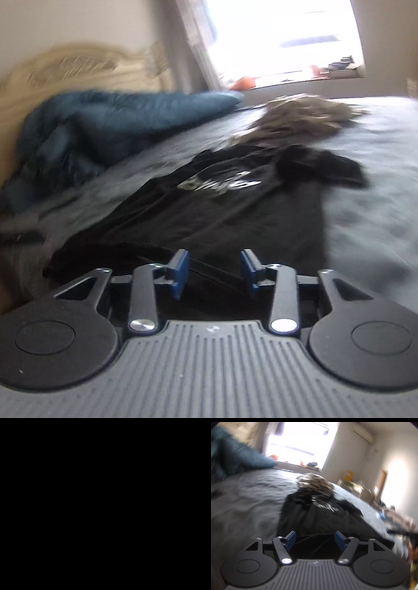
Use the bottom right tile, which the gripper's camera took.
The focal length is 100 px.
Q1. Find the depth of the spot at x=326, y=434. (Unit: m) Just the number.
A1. 2.094

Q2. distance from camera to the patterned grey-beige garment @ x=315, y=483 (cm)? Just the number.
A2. 81.7

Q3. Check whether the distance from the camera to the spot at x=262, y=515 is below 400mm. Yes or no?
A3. Yes.

